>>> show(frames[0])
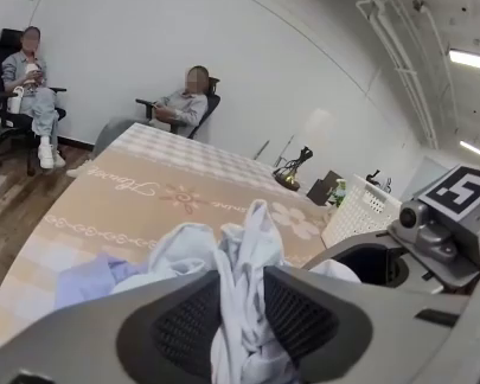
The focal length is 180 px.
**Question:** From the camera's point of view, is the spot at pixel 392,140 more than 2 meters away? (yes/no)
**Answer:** Yes.

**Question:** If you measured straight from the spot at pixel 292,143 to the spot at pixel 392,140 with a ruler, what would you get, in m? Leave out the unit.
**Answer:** 2.26

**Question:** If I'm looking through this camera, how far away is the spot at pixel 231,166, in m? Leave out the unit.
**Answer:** 0.69

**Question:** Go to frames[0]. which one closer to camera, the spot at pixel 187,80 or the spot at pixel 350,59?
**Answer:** spot at pixel 187,80

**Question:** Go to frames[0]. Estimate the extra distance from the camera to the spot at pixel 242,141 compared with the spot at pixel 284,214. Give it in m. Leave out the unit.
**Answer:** 1.29

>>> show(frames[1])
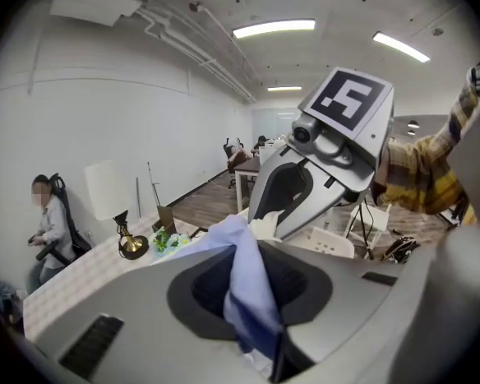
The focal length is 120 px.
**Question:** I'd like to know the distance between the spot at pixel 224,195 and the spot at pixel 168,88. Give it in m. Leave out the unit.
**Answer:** 1.99

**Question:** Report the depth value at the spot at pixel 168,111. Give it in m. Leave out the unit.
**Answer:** 1.47

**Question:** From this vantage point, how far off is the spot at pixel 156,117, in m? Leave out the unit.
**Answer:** 1.33

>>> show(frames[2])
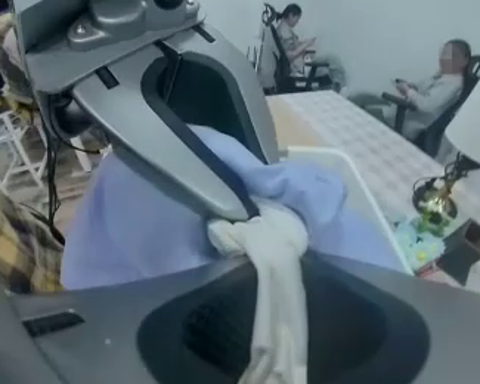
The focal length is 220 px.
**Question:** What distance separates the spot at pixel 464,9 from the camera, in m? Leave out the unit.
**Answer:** 0.58

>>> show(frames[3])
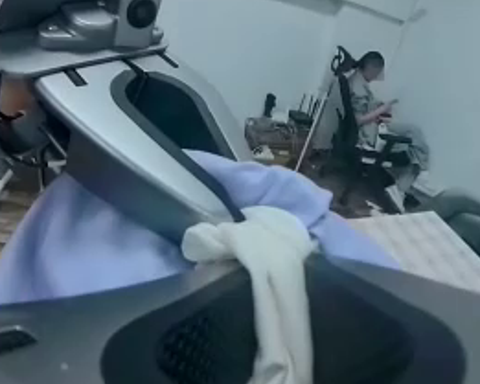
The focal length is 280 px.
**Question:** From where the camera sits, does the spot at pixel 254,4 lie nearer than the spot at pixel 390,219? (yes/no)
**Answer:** No.

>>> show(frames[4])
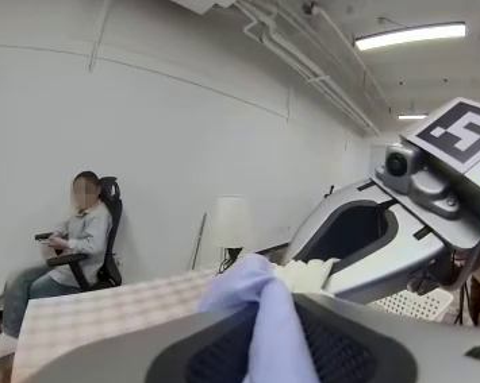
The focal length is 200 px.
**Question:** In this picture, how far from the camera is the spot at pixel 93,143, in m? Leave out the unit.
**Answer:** 1.28

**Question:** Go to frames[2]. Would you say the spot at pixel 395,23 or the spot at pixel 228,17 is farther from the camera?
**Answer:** spot at pixel 228,17

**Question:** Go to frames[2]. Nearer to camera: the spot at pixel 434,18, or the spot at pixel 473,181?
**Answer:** spot at pixel 434,18

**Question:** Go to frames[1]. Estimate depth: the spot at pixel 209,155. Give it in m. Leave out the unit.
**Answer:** 2.65

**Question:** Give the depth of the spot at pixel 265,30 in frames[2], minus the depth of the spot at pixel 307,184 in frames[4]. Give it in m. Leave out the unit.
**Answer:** -1.31

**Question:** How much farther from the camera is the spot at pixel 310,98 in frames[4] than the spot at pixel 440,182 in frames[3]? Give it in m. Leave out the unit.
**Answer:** 1.25

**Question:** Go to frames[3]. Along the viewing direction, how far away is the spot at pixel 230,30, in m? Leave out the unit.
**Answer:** 1.59

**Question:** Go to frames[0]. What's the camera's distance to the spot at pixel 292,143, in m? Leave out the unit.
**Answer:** 2.02

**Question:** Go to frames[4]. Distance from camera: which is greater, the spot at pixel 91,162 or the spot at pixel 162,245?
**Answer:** spot at pixel 162,245

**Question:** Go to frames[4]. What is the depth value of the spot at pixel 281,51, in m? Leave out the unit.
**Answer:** 1.88

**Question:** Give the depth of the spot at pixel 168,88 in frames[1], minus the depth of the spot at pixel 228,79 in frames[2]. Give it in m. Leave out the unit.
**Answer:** 1.22

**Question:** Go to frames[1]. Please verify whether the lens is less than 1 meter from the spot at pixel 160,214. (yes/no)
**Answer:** Yes.

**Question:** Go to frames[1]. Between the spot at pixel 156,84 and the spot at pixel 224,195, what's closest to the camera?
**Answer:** spot at pixel 156,84

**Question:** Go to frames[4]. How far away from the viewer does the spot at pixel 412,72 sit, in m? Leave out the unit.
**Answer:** 2.41

